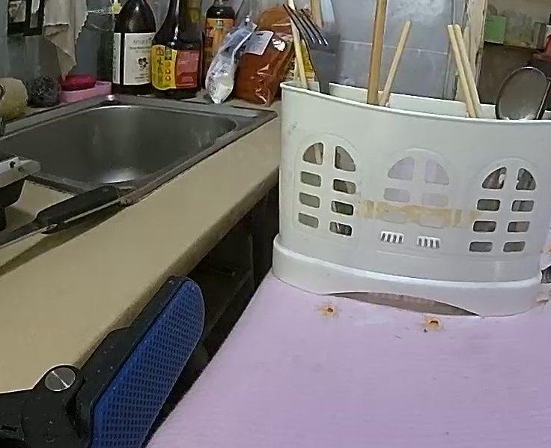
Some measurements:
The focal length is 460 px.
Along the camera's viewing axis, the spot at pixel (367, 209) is 10.5 inches out.
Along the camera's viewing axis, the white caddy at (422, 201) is 9.9 inches out.
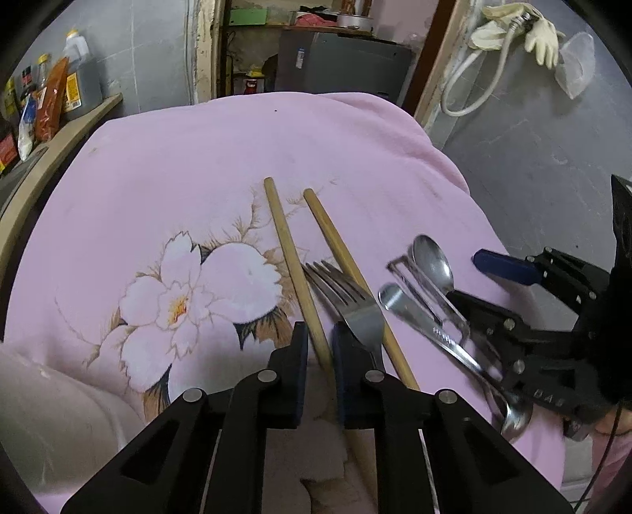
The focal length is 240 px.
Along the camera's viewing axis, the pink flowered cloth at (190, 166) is 6.9 inches out.
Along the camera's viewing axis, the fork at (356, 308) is 4.8 inches out.
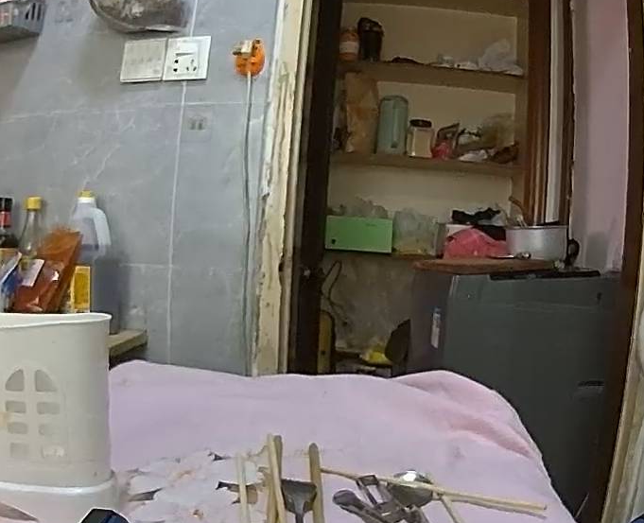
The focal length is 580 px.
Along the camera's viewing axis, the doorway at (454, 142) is 89.6 inches out.
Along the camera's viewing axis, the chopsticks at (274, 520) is 13.7 inches out.
